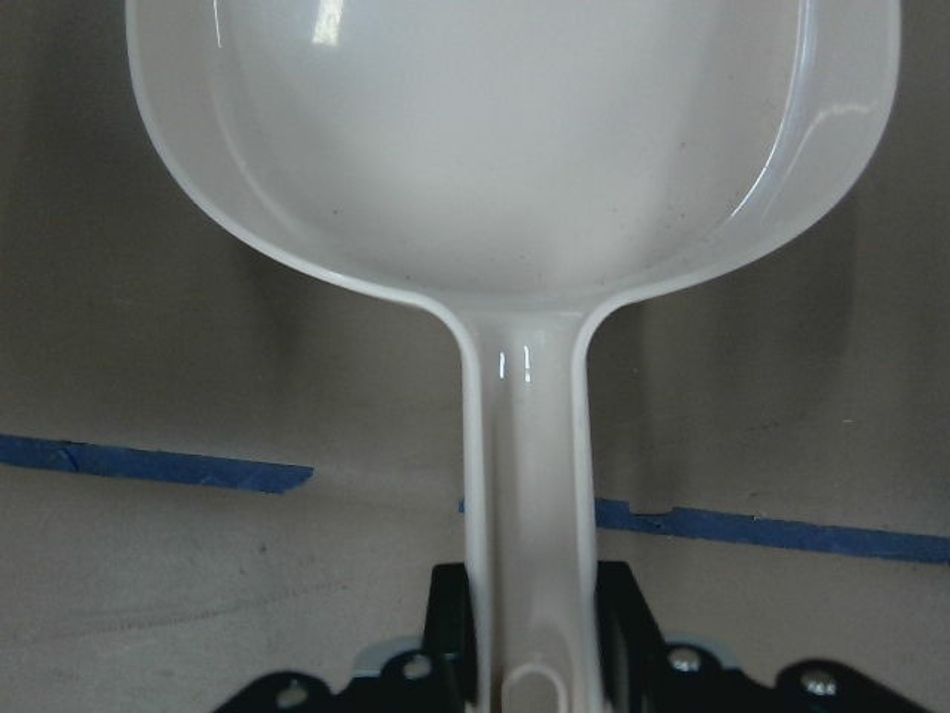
How far must the end effector move forward until its tips are level with the pan located at [521, 134]?
around 89 mm
Which direction, up or down in its own view, must the hand go to point right at the pan located at [521, 134]?
up
